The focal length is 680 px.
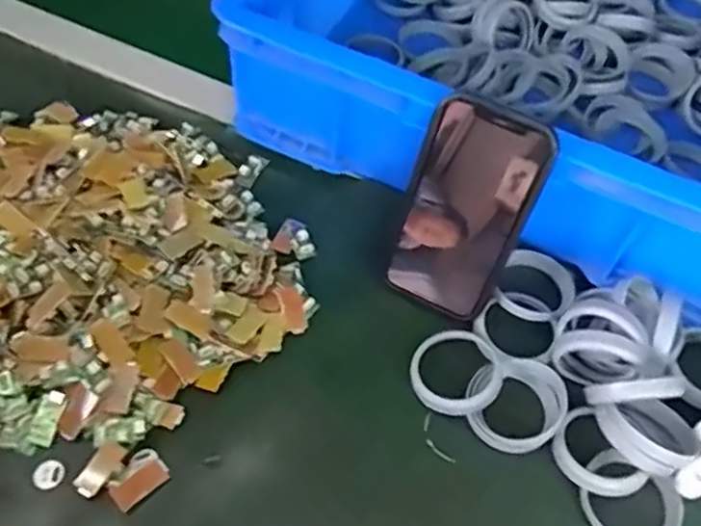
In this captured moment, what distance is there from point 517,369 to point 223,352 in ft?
0.64

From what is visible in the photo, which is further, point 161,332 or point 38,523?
point 161,332

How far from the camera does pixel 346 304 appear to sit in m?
0.48

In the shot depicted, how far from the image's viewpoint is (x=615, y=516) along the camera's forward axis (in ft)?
1.34

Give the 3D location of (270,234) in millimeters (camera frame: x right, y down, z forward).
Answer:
(-61, -21, 512)

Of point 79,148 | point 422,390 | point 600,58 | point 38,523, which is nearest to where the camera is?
point 38,523

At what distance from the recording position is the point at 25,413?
0.42m

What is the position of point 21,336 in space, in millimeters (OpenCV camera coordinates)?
(-211, 47, 435)

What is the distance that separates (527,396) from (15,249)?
362 mm

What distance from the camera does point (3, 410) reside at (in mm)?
419

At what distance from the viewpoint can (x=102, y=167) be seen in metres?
0.51

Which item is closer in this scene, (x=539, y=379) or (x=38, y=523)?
(x=38, y=523)

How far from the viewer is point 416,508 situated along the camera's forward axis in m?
0.41

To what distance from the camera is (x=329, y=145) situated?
529 millimetres

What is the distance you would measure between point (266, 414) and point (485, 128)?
0.737 feet

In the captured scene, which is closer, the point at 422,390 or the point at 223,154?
the point at 422,390

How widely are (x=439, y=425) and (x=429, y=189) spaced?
153 mm

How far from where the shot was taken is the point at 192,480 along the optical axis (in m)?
0.40

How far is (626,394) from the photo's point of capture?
41.7 cm

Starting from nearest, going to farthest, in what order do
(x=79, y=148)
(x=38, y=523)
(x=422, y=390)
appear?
(x=38, y=523)
(x=422, y=390)
(x=79, y=148)

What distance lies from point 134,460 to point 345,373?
0.460 ft

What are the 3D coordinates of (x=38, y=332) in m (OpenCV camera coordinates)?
(-0.199, 0.045, 0.434)

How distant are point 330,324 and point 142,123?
248 millimetres
